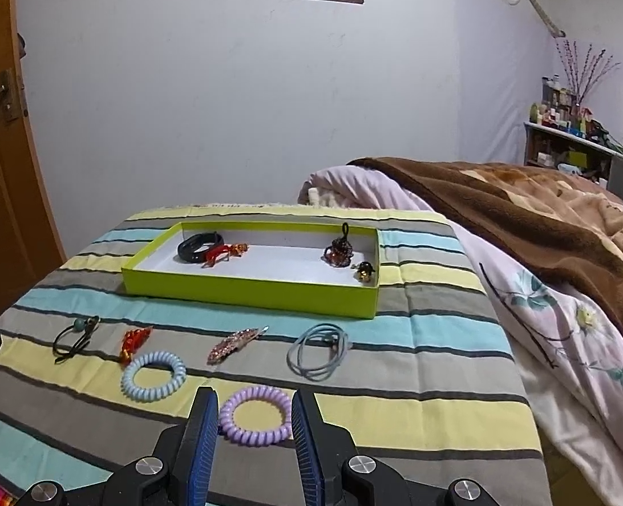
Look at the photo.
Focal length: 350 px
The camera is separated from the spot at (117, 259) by 44.9 centimetres.
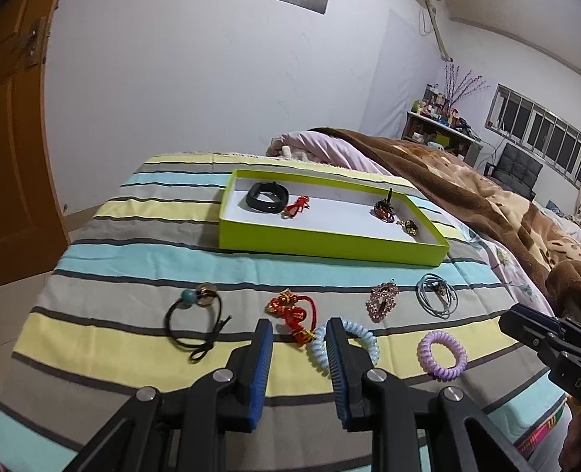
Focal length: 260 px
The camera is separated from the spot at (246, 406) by 6.4 centimetres.
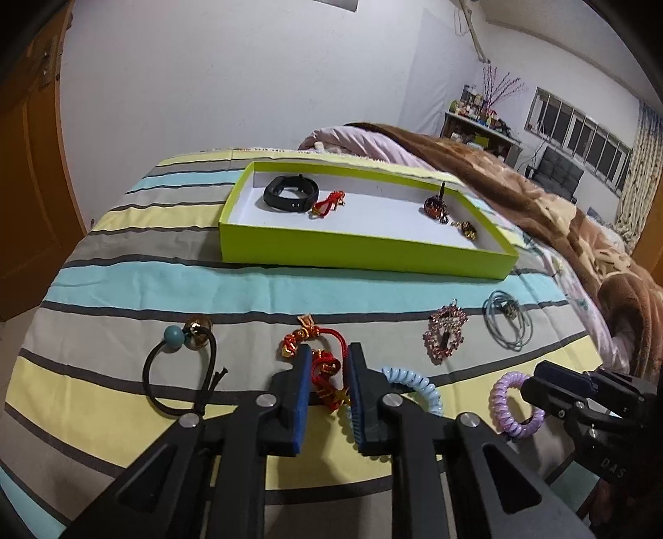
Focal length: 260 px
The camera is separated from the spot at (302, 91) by 105.2 centimetres.
